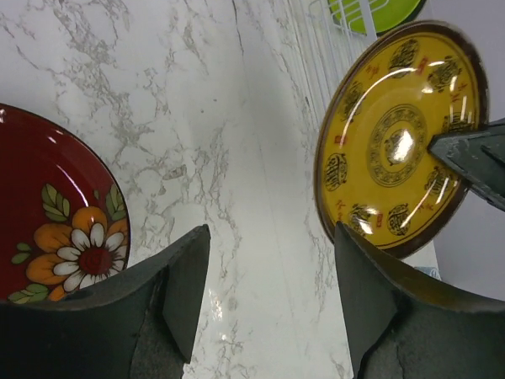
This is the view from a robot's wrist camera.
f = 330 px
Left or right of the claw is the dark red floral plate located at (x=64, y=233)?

left

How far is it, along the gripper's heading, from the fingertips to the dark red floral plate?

approximately 3.5 centimeters

